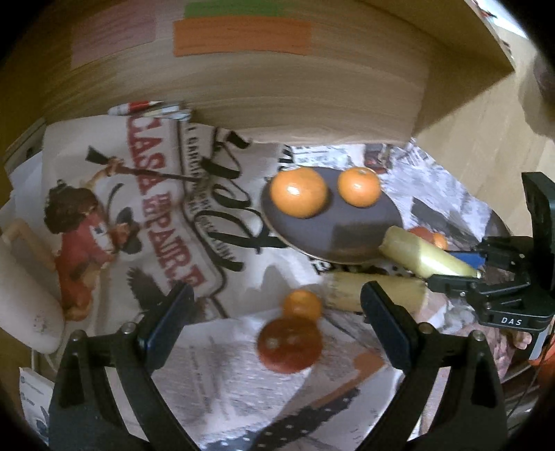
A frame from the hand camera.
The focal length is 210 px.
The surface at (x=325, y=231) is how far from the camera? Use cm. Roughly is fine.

About 25 centimetres.

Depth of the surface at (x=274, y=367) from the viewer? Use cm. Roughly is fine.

About 12 centimetres.

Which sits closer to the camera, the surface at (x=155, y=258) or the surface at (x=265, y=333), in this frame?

The surface at (x=265, y=333).

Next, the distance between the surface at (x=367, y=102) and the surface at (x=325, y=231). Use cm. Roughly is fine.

About 29 centimetres.

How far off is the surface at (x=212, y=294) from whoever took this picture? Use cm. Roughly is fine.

About 19 centimetres.

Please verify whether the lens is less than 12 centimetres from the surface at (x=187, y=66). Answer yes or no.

No.

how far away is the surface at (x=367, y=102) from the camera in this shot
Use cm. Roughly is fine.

About 35 centimetres.

